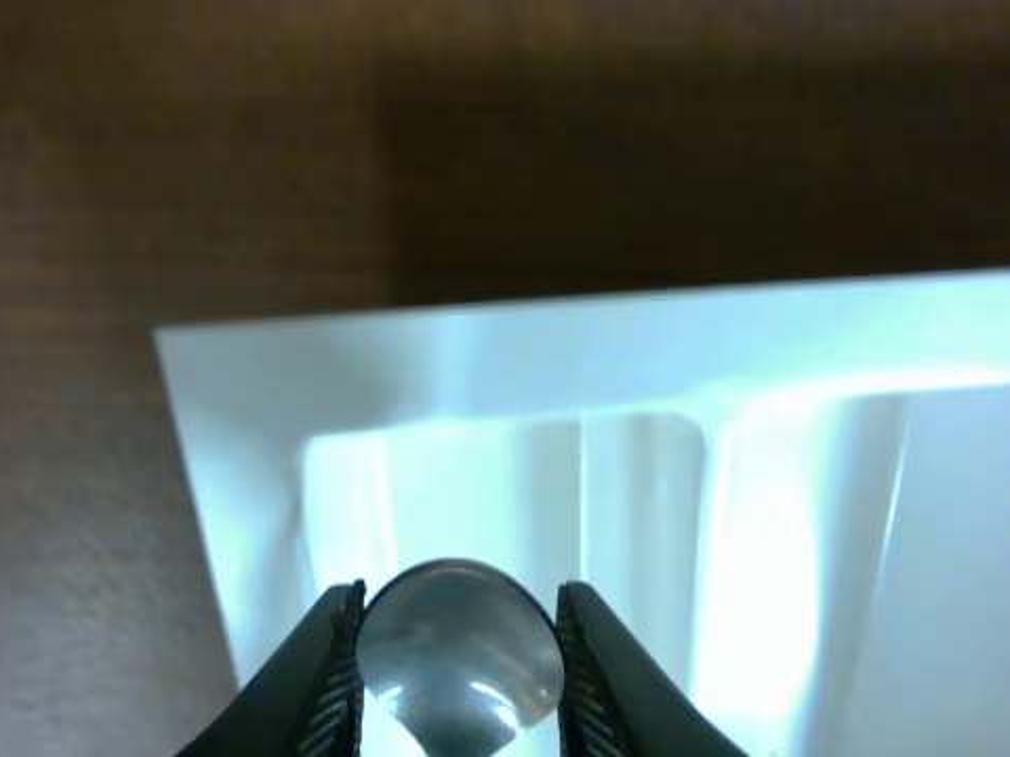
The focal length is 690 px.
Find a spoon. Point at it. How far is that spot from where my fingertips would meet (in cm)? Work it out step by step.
Where the fingertips would meet: at (460, 621), depth ~ 9.5 cm
Spoon: at (457, 644), depth ~ 8.7 cm
Forward = object depth - fingertip depth = 8.7 - 9.5 = -0.8 cm
Right of the fingertips ~ 0.0 cm
Down from the fingertips ~ 0.0 cm
Straight-line distance = sqrt(forward**2 + right**2 + down**2) = sqrt((-0.8)**2 + 0.0**2 + 0.0**2) = 0.8 cm
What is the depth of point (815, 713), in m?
0.210
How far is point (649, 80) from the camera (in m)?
0.146
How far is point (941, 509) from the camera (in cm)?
16.9
